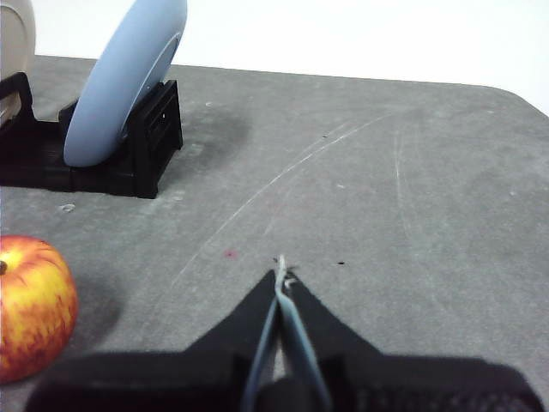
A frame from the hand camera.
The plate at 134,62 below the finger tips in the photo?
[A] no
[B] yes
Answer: A
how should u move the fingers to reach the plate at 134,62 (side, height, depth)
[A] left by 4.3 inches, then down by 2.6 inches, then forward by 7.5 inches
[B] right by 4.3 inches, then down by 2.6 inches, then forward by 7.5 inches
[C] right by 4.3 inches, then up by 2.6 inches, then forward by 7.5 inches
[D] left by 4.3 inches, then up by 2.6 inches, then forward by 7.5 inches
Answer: D
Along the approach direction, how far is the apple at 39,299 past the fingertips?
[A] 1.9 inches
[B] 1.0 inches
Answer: A
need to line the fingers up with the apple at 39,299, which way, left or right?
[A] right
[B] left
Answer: B
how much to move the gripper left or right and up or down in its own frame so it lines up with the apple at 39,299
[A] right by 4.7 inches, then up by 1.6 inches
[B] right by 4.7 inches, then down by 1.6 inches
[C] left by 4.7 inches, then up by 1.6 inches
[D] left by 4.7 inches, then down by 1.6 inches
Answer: D
